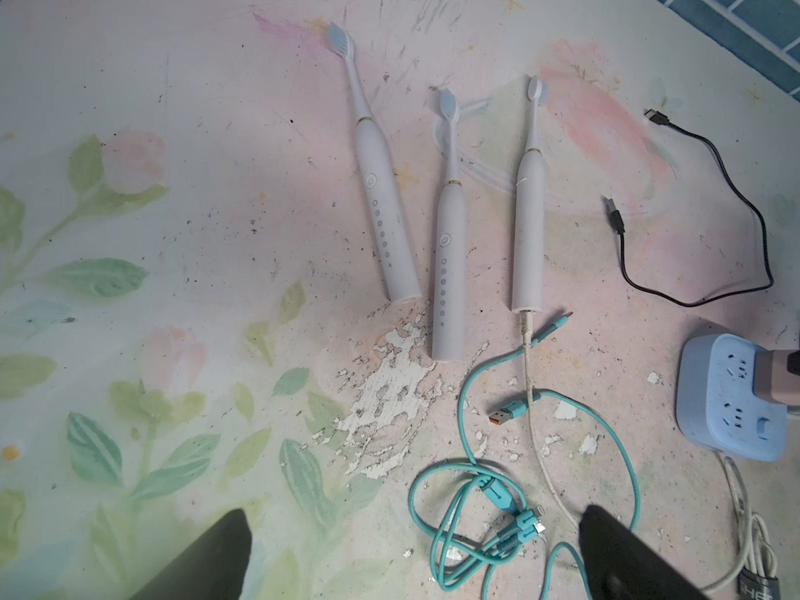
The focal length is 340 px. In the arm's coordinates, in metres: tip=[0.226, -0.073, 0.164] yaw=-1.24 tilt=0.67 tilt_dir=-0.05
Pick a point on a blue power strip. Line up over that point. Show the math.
Blue power strip: pixel (726, 419)
Where the gripper would land: (354, 429)
Offset right in the picture: about 0.316 m
Offset up in the picture: about -0.002 m
Picture right, in the arm's axes = (cos(yaw), sin(yaw)) = (cos(-1.24), sin(-1.24)) = (0.325, -0.946)
Picture up, in the arm's axes = (-sin(yaw), cos(yaw)) = (0.946, 0.325)
Move = offset right * picture right + offset up * picture up = 0.316 * (0.325, -0.946) + (-0.002) * (0.946, 0.325) = (0.101, -0.300) m
Goal = tip + move = (0.226, -0.073) + (0.101, -0.300) = (0.327, -0.373) m
Distance to move = sqrt(0.101^2 + (-0.300)^2) = 0.317 m
Lined up already (within 0.02 m)? 0.317 >= 0.02, so no
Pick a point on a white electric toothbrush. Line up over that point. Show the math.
White electric toothbrush: pixel (530, 186)
Where the gripper would land: (354, 429)
Offset right in the picture: about 0.141 m
Offset up in the picture: about 0.183 m
Picture right, in the arm's axes = (cos(yaw), sin(yaw)) = (cos(-1.24), sin(-1.24)) = (0.325, -0.946)
Picture up, in the arm's axes = (-sin(yaw), cos(yaw)) = (0.946, 0.325)
Move = offset right * picture right + offset up * picture up = 0.141 * (0.325, -0.946) + 0.183 * (0.946, 0.325) = (0.219, -0.074) m
Goal = tip + move = (0.226, -0.073) + (0.219, -0.074) = (0.445, -0.147) m
Distance to move = sqrt(0.219^2 + (-0.074)^2) = 0.231 m
Lined up already (within 0.02 m)? 0.231 >= 0.02, so no
